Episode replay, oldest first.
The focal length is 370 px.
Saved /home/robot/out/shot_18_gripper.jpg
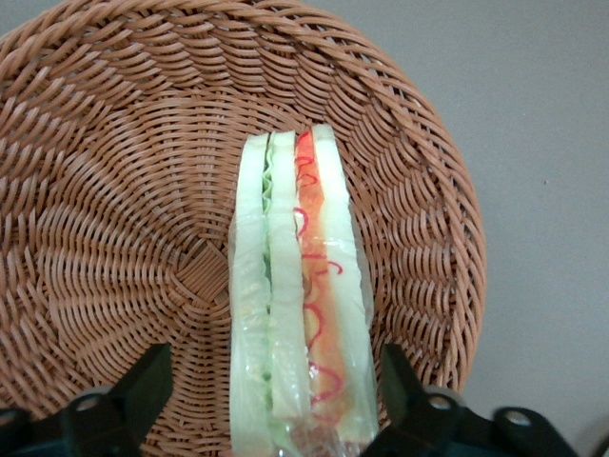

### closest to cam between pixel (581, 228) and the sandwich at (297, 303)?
the sandwich at (297, 303)

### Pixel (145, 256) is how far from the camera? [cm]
about 22.5 cm

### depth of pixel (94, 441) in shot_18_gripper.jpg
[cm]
about 8.6 cm

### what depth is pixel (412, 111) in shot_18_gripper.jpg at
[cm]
about 17.4 cm

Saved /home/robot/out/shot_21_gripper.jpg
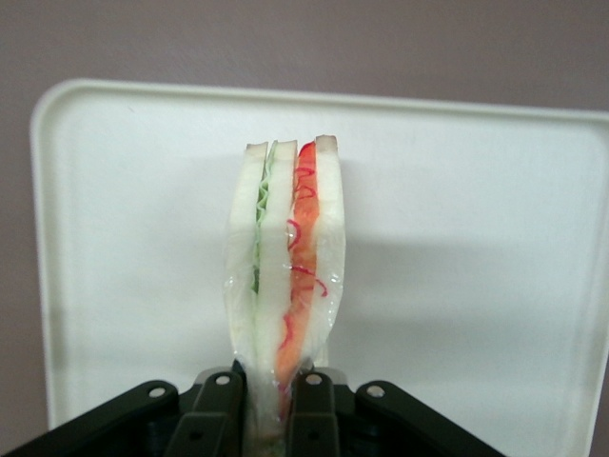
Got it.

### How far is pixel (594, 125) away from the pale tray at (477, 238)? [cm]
about 10.3 cm

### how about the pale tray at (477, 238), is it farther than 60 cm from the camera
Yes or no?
no

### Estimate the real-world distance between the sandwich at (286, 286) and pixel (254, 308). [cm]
about 1.4 cm

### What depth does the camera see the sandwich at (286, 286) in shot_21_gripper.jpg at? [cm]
about 13.6 cm

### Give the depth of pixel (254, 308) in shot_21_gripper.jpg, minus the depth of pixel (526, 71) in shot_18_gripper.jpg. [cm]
-9.2 cm

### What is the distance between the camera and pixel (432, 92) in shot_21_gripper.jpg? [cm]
about 23.0 cm

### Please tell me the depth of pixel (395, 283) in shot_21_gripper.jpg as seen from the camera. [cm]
about 24.5 cm

